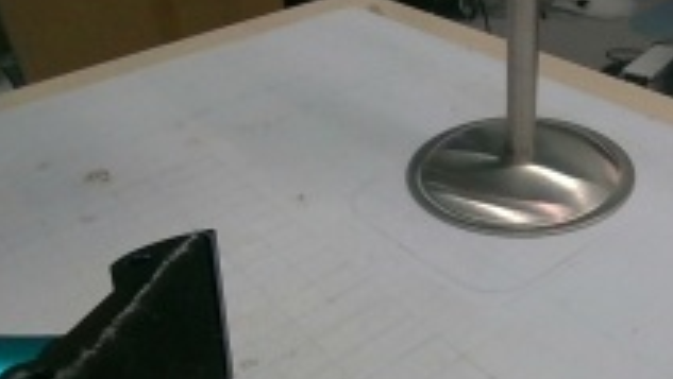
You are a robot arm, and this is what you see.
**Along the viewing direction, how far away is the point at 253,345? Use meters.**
0.348 m

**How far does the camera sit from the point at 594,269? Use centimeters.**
35.7 cm

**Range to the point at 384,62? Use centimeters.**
64.9 cm

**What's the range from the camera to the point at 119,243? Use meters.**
0.448 m

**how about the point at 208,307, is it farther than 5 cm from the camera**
yes

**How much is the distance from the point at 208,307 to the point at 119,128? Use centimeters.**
53.3 cm

